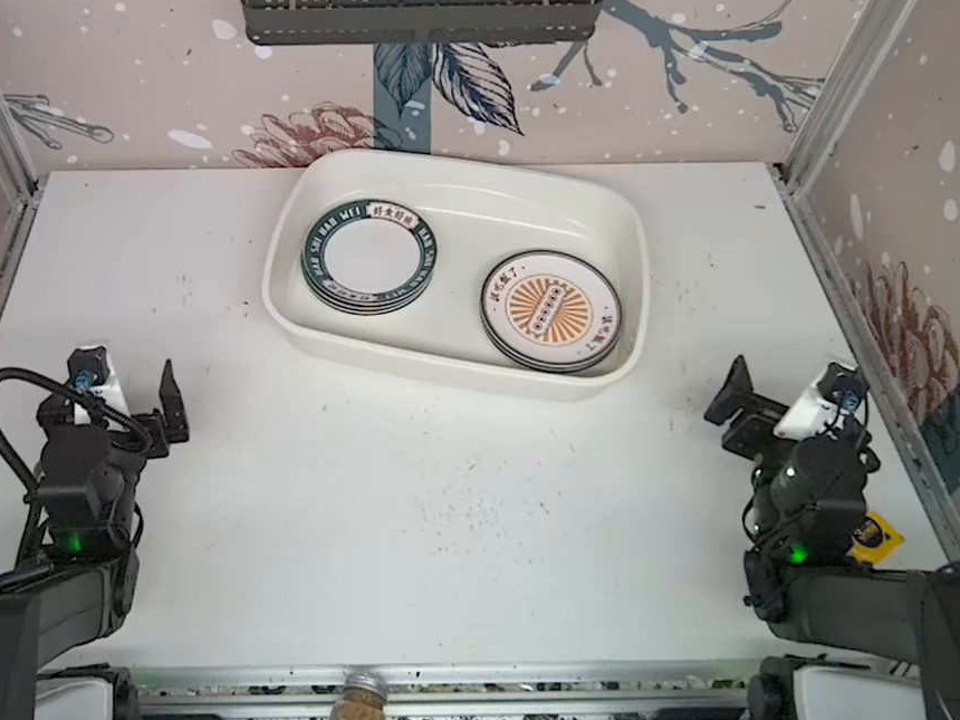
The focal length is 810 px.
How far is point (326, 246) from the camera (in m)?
1.116
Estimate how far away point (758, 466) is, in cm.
78.1
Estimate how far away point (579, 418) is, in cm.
97.0
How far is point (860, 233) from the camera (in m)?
1.118
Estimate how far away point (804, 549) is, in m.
0.701
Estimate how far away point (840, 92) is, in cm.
113.1
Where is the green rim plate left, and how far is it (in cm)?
(371, 256), 110.6 cm
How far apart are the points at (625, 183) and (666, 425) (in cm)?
40.2
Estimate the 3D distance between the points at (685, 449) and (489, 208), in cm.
41.4
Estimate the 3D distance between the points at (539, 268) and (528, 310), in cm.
7.1
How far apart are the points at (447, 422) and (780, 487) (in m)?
0.375
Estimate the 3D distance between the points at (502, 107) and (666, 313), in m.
0.375
